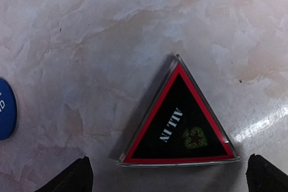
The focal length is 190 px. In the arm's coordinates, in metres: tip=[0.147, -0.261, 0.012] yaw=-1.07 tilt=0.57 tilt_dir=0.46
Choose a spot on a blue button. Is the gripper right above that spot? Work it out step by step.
Blue button: pixel (2, 108)
Going straight down, the gripper lands at: (169, 168)
Error right in the picture ≈ -0.122 m
Error up in the picture ≈ 0.030 m
Picture right, in the arm's axes = (cos(yaw), sin(yaw)) = (cos(-1.07), sin(-1.07)) = (0.480, -0.877)
Picture up, in the arm's axes = (-sin(yaw), cos(yaw)) = (0.877, 0.480)
Move = error right × picture right + error up × picture up = -0.122 × (0.480, -0.877) + 0.030 × (0.877, 0.480) = (-0.032, 0.121) m
New position = tip + move = (0.147, -0.261) + (-0.032, 0.121) = (0.115, -0.140) m
Length of the move = √((-0.032)² + 0.121²) = 0.125 m
Lined up (within 0.02 m)? 0.125 ≥ 0.02, so no
